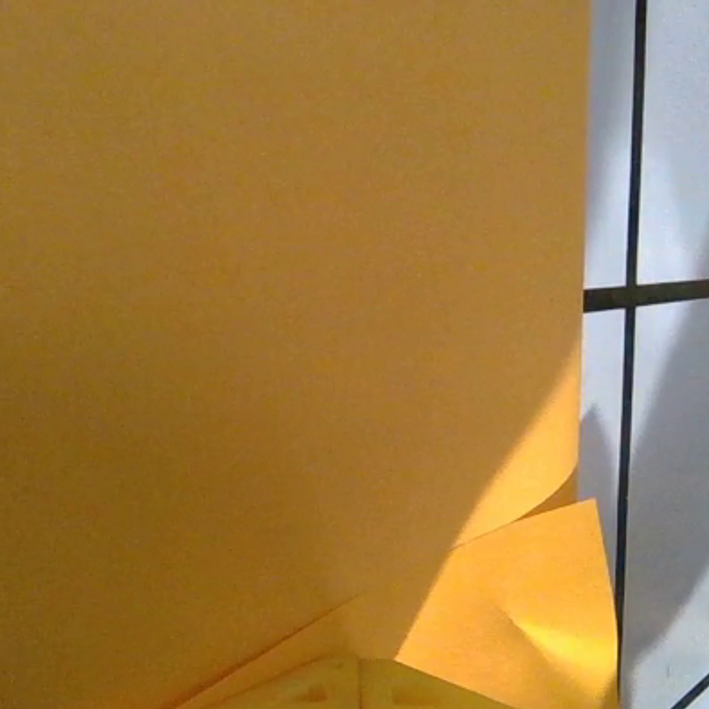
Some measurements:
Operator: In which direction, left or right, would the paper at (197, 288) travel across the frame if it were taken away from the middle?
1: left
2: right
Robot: 1
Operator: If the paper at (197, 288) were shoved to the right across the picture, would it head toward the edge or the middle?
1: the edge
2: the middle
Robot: 2
